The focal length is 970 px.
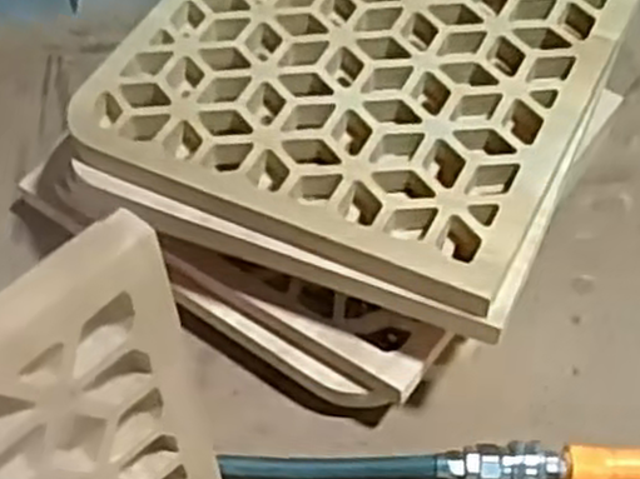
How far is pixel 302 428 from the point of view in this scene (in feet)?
1.96

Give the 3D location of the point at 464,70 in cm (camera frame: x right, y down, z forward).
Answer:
(9.1, -10.7, 62.3)

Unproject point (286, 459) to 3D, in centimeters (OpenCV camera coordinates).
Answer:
(-2.0, 13.2, 57.7)

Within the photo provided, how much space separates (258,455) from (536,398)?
17.5 cm

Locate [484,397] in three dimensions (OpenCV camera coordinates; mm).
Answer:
(101, 97, 602)

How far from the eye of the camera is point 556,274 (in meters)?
0.67

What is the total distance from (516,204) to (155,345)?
0.862 feet

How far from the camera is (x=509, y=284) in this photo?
515 millimetres

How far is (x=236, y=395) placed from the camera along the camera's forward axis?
60.7cm

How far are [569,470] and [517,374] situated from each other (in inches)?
3.05

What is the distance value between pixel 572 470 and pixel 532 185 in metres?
0.16

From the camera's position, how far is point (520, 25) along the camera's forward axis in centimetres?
64.2

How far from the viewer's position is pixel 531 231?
21.25 inches

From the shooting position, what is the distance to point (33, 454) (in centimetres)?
33.1

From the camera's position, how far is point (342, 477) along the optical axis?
564 mm

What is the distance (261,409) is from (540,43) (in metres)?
0.29

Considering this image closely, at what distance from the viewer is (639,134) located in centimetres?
75.3

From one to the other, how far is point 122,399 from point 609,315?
1.288 feet
